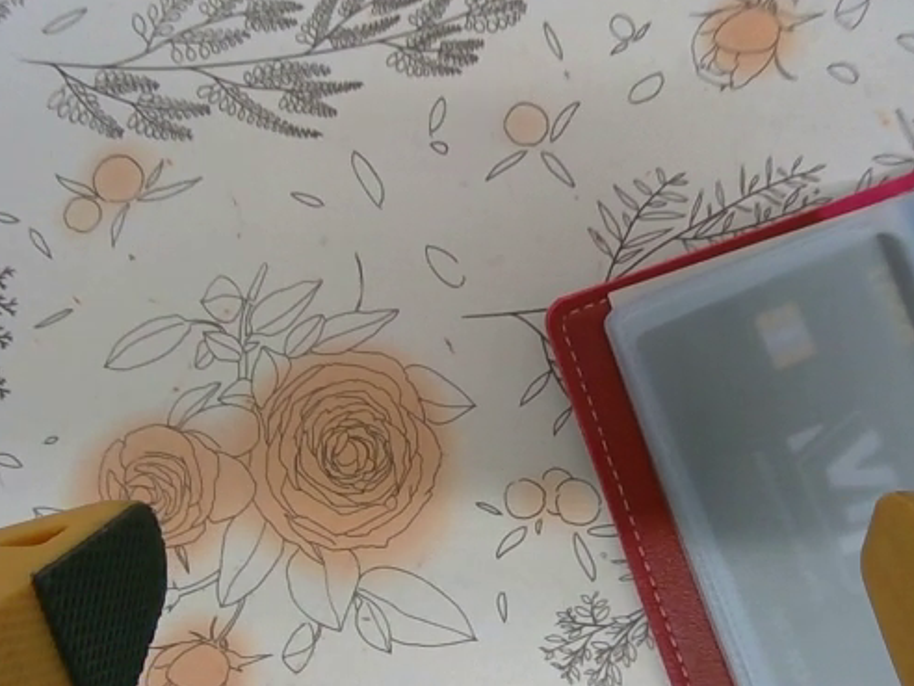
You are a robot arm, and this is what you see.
**Quick one: gripper-relative move to the dark red card holder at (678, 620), all three components, in inches?**
right: 1.3 inches, down: 1.9 inches and forward: 1.0 inches

